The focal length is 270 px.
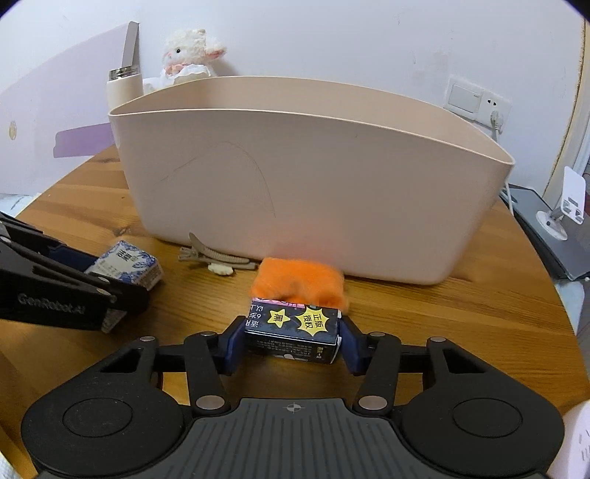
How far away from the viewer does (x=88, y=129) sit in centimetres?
55.9

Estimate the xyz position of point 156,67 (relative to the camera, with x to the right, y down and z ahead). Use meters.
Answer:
(-0.363, -0.500, 0.527)

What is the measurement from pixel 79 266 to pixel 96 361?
0.067 metres

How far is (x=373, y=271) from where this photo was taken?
0.187 metres

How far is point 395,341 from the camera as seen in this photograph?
0.295 ft

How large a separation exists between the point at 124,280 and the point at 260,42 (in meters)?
0.591

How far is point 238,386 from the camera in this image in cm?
13.8

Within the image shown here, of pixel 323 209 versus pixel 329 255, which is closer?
pixel 323 209

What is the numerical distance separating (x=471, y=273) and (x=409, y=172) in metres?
0.152

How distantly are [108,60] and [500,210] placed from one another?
92.4 cm

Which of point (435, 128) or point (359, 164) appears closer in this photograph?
point (359, 164)

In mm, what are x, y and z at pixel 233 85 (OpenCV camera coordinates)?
(-72, -208, 278)

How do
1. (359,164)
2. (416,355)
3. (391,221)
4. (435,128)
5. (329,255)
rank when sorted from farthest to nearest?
1. (435,128)
2. (329,255)
3. (391,221)
4. (359,164)
5. (416,355)

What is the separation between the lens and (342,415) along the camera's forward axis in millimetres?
53

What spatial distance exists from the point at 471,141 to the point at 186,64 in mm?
541

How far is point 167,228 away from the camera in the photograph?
19.5cm

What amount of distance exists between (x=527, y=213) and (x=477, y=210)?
1.554 feet

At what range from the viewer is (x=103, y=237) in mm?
221

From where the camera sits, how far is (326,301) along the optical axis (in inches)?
6.42

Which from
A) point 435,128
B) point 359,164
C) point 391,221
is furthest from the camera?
point 435,128

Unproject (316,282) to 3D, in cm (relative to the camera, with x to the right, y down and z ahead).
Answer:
(1.4, 1.5, 17.0)

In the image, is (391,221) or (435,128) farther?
(435,128)

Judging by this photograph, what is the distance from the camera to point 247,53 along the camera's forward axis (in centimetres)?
49.3
